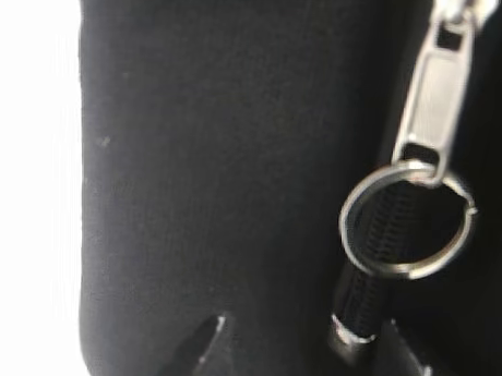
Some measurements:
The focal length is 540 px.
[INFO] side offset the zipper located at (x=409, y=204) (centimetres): right 1.9
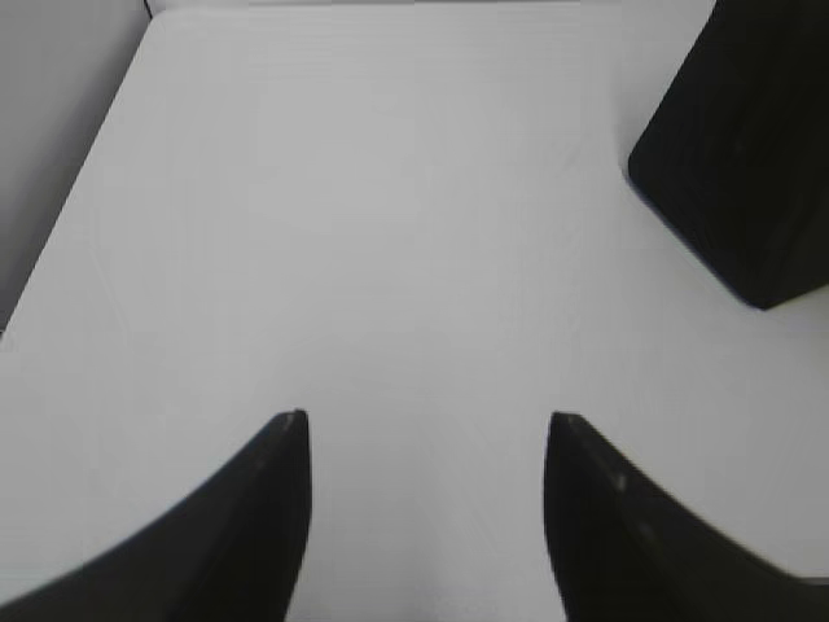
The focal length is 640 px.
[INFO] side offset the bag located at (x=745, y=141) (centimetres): right 20.1
